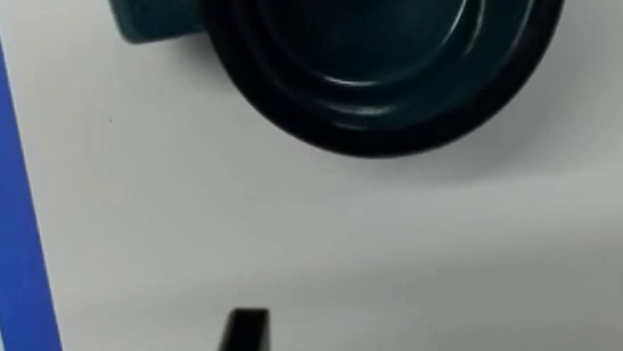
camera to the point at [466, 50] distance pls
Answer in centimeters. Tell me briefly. The depth is 25.6 cm.
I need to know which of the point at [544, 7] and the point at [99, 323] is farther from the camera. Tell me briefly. The point at [99, 323] is deeper.
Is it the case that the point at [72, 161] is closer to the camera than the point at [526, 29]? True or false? false
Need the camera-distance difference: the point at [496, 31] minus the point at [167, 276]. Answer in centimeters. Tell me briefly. -9.5 cm, approximately.
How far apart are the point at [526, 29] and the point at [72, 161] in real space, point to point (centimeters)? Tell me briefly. Just about 18.5 cm.
